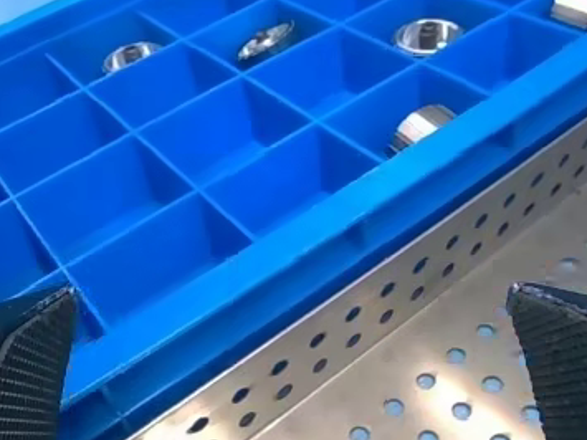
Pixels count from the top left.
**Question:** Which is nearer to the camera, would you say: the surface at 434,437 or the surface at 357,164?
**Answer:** the surface at 434,437

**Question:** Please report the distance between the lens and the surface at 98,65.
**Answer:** 0.364 m

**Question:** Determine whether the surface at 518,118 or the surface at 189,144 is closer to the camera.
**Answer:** the surface at 518,118

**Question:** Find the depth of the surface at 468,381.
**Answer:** 0.232 m

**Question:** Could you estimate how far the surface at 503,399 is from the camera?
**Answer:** 0.227 m

